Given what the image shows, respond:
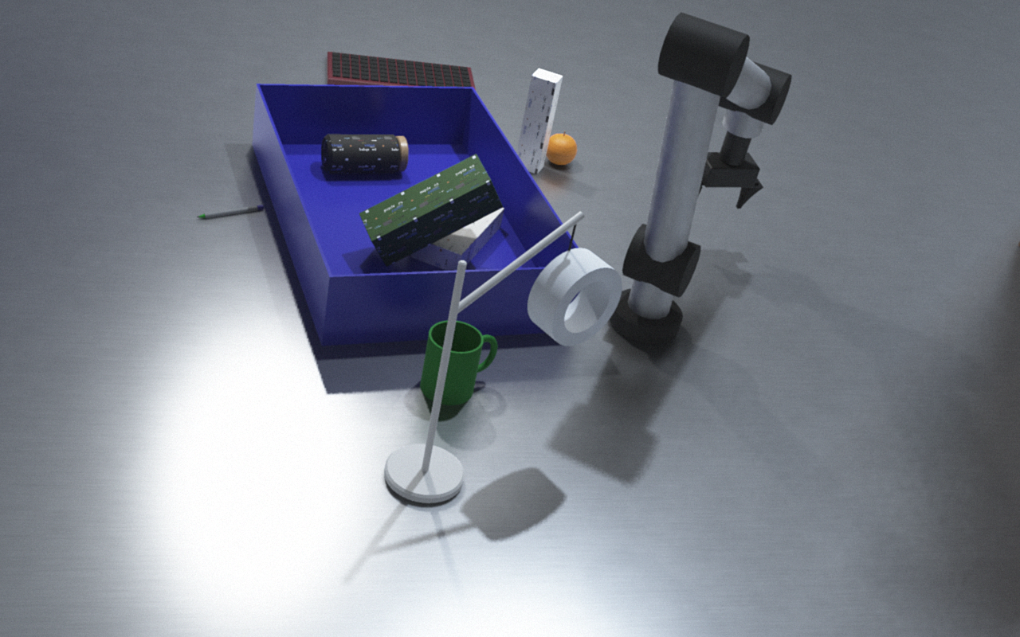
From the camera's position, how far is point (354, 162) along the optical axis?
222.9 centimetres

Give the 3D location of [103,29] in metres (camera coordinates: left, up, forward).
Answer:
(0.817, 0.580, 2.578)

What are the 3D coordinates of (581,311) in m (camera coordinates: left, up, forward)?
(-0.092, 0.009, 1.652)

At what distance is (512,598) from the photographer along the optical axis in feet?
4.972

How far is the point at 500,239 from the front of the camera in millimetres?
2175

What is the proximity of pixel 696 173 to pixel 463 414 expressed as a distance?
1.543 feet

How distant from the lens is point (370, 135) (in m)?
2.253

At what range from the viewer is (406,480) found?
162.9 centimetres

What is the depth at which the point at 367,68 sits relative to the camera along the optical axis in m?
2.605

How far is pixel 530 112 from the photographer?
7.666ft

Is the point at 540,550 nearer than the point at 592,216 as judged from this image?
Yes

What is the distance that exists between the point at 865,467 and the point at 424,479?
651 millimetres

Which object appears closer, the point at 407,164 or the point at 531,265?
the point at 531,265

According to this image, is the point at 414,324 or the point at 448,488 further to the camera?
the point at 414,324

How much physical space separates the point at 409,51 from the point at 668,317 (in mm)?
1047

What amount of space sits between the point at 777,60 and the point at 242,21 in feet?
4.137

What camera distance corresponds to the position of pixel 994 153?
285.3 cm
